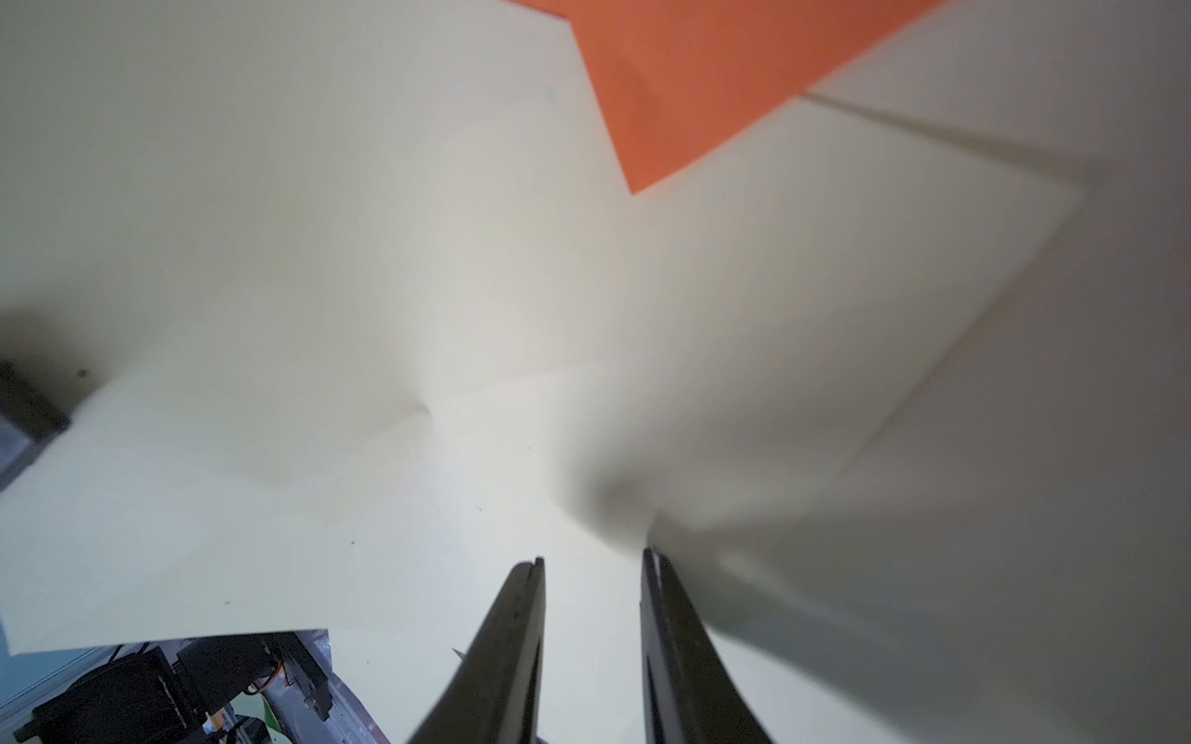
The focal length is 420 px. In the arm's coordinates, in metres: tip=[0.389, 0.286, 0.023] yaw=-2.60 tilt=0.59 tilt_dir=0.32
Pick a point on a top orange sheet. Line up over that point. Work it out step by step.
Top orange sheet: at (692, 66)
Going straight down, the gripper lands at: (615, 561)
Offset right in the image ≈ 0.014 m
Offset up in the image ≈ 0.097 m
Image right, in the arm's axes = (cos(yaw), sin(yaw)) = (cos(-2.60), sin(-2.60)) = (-0.857, -0.516)
Image up, in the arm's axes = (-sin(yaw), cos(yaw)) = (0.516, -0.857)
Move = offset right × image right + offset up × image up = 0.014 × (-0.857, -0.516) + 0.097 × (0.516, -0.857) = (0.038, -0.090) m
Target = tip + move = (0.389, 0.286) + (0.038, -0.090) = (0.427, 0.196) m
Length of the move = √(0.038² + (-0.090)²) = 0.098 m
Lined up already (within 0.02 m)? 0.098 ≥ 0.02, so no
